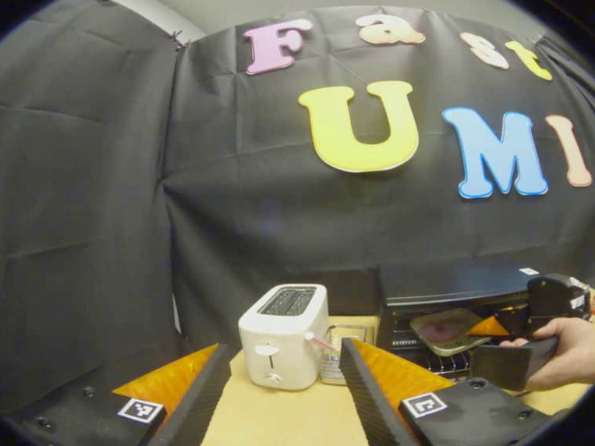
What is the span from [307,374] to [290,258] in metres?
0.404

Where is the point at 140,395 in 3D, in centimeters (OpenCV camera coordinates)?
(-6.3, 8.1, 6.3)

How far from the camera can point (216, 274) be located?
0.791 meters

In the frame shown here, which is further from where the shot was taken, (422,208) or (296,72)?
(296,72)

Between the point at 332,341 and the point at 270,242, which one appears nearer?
the point at 332,341

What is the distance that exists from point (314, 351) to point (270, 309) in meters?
0.121

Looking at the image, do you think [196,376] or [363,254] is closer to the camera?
[196,376]

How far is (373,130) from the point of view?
66.4 centimetres

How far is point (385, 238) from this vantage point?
26.01 inches

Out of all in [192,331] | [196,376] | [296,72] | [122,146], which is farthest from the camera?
[192,331]

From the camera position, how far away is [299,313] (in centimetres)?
41.7

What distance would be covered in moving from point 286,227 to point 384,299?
0.411 m

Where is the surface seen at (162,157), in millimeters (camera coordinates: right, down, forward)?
(-488, -279, 790)

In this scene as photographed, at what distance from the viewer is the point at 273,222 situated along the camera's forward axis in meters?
0.733

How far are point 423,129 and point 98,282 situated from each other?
101.2cm

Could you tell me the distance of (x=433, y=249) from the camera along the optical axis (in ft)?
2.058

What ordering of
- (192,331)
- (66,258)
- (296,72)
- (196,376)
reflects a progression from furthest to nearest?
(192,331) → (296,72) → (66,258) → (196,376)

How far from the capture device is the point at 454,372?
31.4cm

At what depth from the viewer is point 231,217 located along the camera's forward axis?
762 millimetres

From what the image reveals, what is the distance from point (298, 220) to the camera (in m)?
0.716

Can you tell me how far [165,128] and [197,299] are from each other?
2.426 feet

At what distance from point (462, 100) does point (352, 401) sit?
95.1cm

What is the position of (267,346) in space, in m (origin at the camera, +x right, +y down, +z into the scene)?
(-0.048, 0.235, 0.369)
